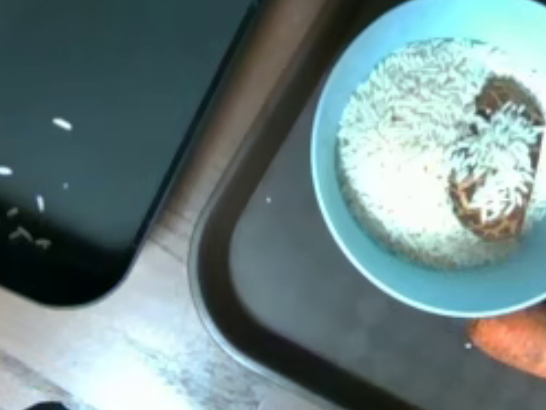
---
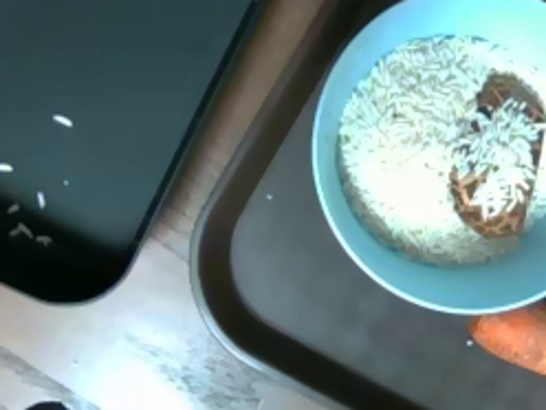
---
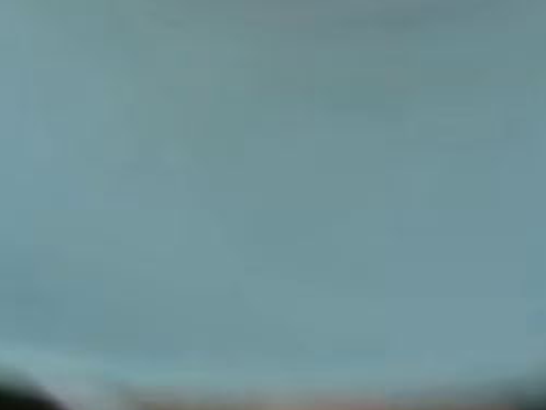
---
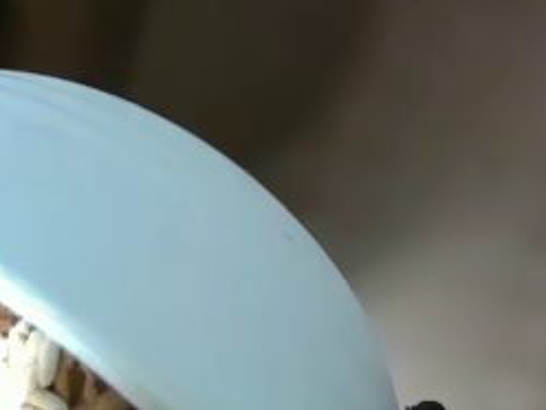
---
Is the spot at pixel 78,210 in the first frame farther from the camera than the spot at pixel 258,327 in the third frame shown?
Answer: Yes.
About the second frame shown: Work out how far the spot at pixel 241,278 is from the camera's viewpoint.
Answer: 30.7 cm.
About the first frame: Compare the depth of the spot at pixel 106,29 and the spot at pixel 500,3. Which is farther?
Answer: The spot at pixel 106,29.
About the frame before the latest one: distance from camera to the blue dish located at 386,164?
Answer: 4.2 cm.
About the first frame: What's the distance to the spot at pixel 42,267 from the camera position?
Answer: 30.6 cm.
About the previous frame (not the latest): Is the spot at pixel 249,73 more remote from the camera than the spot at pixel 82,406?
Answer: No.
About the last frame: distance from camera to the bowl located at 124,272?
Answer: 6.8 cm.
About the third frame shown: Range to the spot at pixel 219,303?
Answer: 3.8 cm.
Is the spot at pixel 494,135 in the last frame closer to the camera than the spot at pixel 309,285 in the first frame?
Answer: Yes.
